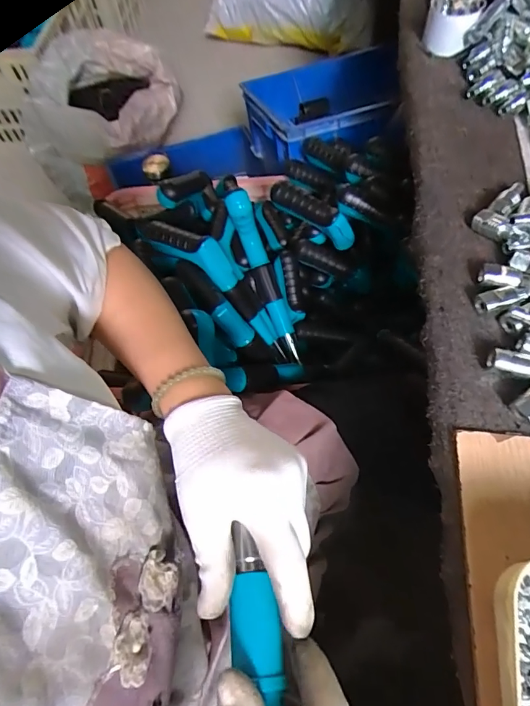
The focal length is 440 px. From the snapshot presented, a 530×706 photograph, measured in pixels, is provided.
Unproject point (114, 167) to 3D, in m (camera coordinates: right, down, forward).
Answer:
(-0.408, -0.504, 1.182)

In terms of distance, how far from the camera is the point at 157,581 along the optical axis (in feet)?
0.89

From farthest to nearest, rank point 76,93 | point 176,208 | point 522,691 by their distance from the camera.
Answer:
point 76,93 > point 176,208 > point 522,691

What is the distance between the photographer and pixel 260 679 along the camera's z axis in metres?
0.23

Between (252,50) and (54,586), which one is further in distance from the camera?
(252,50)

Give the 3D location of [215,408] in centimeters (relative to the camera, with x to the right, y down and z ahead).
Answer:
(-3.4, 3.8, 29.6)

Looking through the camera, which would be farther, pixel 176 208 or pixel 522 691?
pixel 176 208

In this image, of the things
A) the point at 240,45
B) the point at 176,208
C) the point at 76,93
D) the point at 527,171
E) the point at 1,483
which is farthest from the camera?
the point at 240,45

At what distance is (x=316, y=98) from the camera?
104.8 cm

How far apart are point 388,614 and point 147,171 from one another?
1.08 meters

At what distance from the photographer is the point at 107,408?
26.3 cm

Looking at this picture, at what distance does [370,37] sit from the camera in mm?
1401

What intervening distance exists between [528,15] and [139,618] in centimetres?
74.3

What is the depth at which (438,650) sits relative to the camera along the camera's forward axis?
70.3 centimetres

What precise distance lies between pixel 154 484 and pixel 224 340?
1.022 feet

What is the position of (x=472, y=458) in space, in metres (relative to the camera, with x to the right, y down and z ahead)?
(0.159, 0.081, 0.334)

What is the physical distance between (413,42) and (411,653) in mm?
935

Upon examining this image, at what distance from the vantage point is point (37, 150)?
126.1 centimetres

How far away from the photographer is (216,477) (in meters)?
0.26

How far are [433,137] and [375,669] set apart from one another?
2.722 feet

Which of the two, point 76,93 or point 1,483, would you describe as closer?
point 1,483

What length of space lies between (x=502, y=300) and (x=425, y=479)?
391 millimetres

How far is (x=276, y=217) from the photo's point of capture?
80.6 centimetres
